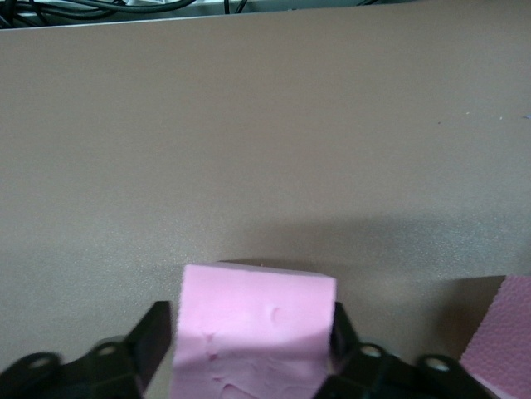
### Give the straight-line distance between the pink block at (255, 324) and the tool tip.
about 2 inches

